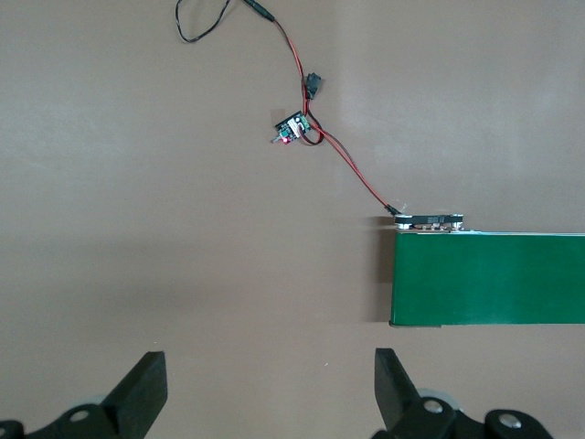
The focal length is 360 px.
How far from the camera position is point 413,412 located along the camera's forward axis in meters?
0.104

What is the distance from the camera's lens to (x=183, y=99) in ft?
1.861

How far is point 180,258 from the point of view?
600 millimetres

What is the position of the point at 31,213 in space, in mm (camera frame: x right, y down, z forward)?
(-433, -16, 576)

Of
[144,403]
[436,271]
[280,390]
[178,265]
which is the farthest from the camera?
[280,390]

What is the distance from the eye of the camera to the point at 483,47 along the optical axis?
582 mm

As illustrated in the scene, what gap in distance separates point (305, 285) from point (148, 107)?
1.289 ft

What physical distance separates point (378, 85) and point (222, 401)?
24.23 inches

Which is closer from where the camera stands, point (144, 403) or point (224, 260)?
point (144, 403)

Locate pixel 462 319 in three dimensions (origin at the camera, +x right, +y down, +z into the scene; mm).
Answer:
(267, 154, 565)

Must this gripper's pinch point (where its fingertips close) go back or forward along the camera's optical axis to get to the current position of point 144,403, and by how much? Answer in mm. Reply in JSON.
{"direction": "back", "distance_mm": 37}

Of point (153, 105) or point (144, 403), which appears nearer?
point (144, 403)

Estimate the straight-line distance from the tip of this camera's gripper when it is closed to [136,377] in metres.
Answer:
0.061

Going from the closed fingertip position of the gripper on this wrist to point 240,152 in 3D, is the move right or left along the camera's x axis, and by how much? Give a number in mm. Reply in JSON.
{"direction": "left", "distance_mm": 80}

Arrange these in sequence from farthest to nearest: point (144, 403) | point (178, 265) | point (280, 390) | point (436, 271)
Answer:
point (280, 390), point (178, 265), point (436, 271), point (144, 403)

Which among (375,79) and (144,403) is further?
(375,79)

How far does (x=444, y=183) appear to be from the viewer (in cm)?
60.8

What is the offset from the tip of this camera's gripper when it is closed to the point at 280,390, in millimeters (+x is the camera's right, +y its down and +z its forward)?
(-18, 242, 477)

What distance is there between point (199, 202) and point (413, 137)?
375 millimetres

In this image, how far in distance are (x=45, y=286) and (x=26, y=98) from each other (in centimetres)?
30.6

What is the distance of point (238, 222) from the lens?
598 millimetres

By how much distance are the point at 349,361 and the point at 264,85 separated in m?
0.502

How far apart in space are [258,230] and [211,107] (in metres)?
0.214

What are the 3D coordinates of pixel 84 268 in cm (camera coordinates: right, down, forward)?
(-35.6, 7.6, 59.3)

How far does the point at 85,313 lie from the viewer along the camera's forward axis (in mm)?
602

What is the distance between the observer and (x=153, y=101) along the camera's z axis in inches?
22.24

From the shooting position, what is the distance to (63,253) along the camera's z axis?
1.927ft
